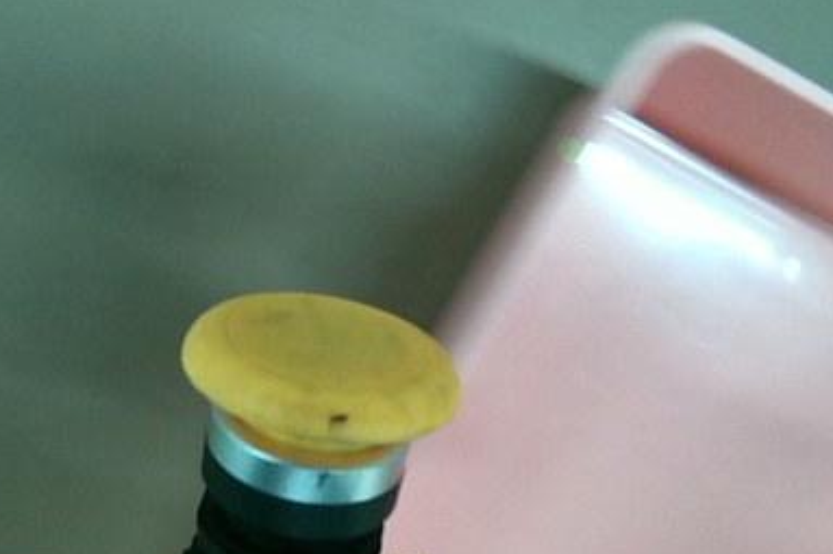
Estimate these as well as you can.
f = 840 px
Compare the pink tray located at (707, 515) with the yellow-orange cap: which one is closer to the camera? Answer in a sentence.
Pretty sure it's the yellow-orange cap.
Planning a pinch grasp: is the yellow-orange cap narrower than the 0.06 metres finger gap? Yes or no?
Yes.
